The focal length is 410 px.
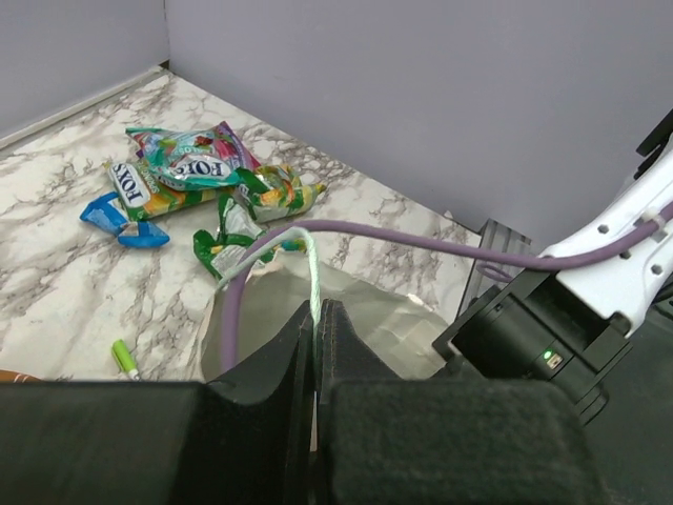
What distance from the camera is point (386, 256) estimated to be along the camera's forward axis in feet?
2.216

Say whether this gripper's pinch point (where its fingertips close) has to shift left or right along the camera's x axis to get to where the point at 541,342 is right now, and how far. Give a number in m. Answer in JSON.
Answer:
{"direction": "right", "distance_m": 0.115}

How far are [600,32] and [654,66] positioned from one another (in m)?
0.084

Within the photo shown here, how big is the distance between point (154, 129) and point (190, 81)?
1.104 ft

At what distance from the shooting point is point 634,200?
0.235 m

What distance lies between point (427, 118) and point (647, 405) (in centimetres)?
57.2

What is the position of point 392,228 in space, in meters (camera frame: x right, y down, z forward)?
(0.091, -0.051, 0.719)

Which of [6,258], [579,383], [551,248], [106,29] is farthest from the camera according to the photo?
[106,29]

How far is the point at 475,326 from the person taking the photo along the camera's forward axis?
0.234 metres

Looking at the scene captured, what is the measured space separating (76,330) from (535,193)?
2.365 feet

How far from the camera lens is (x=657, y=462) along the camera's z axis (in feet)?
1.859

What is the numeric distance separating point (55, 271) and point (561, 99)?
736mm

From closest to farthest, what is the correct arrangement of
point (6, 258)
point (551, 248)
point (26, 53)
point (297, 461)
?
point (297, 461)
point (551, 248)
point (6, 258)
point (26, 53)

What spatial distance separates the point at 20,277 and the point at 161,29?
1.878 feet

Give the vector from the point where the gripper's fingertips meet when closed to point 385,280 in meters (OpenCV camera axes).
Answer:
(0.077, 0.016, 0.493)

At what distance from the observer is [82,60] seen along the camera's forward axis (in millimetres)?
688

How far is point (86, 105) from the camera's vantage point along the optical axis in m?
0.709

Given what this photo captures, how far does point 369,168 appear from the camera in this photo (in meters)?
0.829

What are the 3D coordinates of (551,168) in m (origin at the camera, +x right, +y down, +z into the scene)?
(0.350, -0.147, 0.678)

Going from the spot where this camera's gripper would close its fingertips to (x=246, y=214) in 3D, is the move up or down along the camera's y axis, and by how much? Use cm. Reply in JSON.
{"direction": "up", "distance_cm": 8.1}

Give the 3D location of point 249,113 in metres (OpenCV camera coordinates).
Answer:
(-0.191, -0.306, 0.867)

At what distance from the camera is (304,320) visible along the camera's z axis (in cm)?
11.9

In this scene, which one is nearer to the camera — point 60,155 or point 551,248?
point 551,248

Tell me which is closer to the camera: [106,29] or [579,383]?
[579,383]

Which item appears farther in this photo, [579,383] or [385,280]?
[385,280]

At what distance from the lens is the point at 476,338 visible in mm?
233

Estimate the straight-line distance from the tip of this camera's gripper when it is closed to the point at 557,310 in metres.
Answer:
0.153
